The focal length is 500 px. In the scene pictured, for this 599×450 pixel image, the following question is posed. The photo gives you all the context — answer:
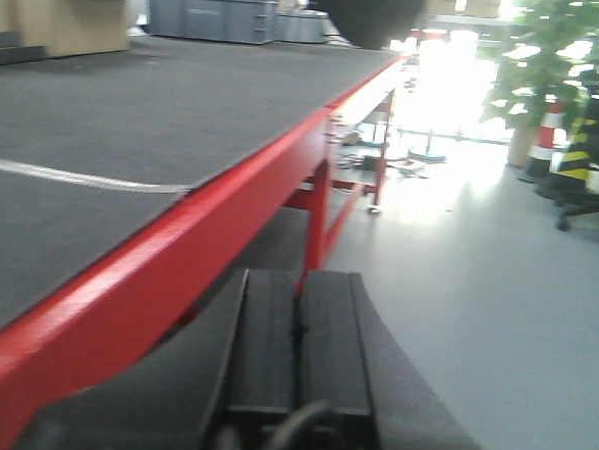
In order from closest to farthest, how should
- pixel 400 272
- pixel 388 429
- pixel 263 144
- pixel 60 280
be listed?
pixel 388 429 < pixel 60 280 < pixel 263 144 < pixel 400 272

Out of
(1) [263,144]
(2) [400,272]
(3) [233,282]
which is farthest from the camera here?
(2) [400,272]

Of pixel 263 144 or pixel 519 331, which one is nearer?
pixel 263 144

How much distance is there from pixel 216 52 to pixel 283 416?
2025mm

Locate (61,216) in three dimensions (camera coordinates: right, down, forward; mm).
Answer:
(-232, -8, 489)

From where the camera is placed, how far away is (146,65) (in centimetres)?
148.4

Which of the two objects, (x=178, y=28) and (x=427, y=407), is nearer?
(x=427, y=407)

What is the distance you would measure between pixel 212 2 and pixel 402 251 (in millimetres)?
1520

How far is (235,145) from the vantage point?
76.9 centimetres

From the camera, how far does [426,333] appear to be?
167.1 cm

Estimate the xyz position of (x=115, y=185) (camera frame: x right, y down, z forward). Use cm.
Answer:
(-21.4, -4.6, 58.2)

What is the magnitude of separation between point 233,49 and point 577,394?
1.742 meters

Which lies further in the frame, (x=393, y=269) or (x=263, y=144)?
(x=393, y=269)

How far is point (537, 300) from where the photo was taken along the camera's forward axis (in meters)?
1.866

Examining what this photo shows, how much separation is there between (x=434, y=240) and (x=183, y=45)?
139.0 centimetres

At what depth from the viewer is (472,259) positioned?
6.960 feet

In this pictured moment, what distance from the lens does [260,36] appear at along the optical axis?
2571 mm

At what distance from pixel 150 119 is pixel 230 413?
34.04 inches

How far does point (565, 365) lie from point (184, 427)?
174.3cm

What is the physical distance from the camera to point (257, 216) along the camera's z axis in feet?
2.328

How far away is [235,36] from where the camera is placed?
2.533 m

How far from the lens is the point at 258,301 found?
0.105 meters

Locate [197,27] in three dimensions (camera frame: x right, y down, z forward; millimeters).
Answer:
(-512, -991, 2470)
